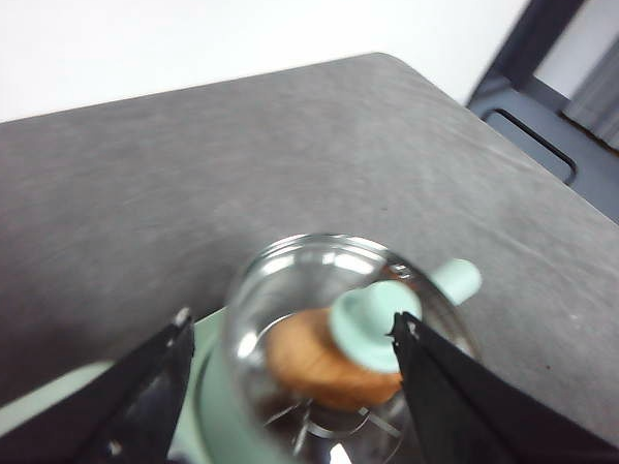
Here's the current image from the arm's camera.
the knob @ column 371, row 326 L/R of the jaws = right
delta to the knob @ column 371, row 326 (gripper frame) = 1.5 inches right, then 2.5 inches down, then 3.8 inches forward
